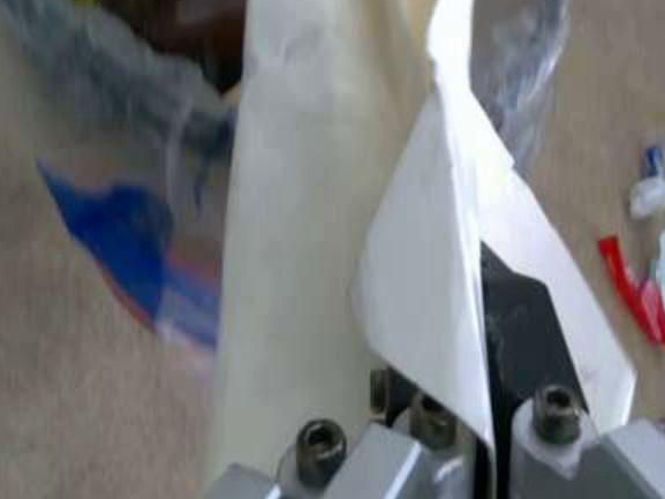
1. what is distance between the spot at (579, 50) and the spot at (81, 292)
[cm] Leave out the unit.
93.1
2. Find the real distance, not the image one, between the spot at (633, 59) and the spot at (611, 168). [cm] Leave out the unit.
28.5
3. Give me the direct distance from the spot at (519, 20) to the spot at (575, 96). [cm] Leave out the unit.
86.6
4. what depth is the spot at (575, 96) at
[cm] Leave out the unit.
99.7
